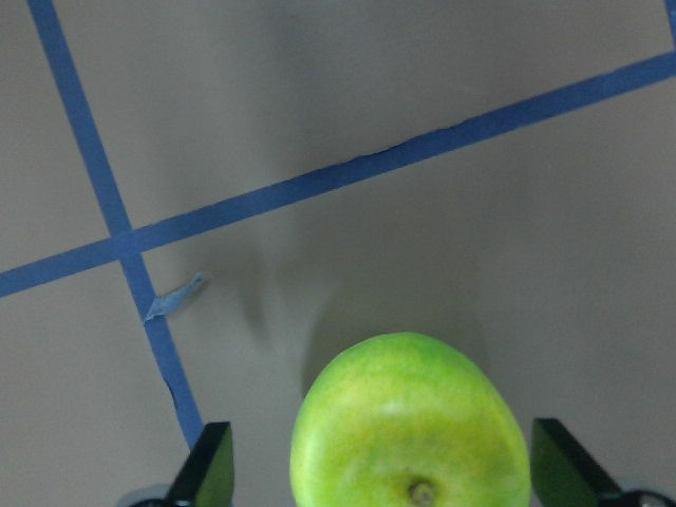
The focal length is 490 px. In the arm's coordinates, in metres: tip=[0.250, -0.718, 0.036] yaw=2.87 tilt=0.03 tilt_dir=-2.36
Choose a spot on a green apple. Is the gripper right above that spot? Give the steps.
Green apple: at (402, 427)
Spot straight below the gripper: (378, 431)
Error right in the image: about 0.006 m
Error up in the image: about 0.006 m
Image right, in the arm's axes = (cos(yaw), sin(yaw)) = (cos(2.87), sin(2.87)) = (-0.963, 0.268)
Image up, in the arm's axes = (-sin(yaw), cos(yaw)) = (-0.268, -0.963)
Move = error right * image right + error up * image up = 0.006 * (-0.963, 0.268) + 0.006 * (-0.268, -0.963) = (-0.007, -0.004) m
Target = tip + move = (0.250, -0.718) + (-0.007, -0.004) = (0.243, -0.722) m
Length of the move = sqrt((-0.007)^2 + (-0.004)^2) = 0.008 m
Lined up (within 0.02 m)? 0.008 < 0.02, so yes
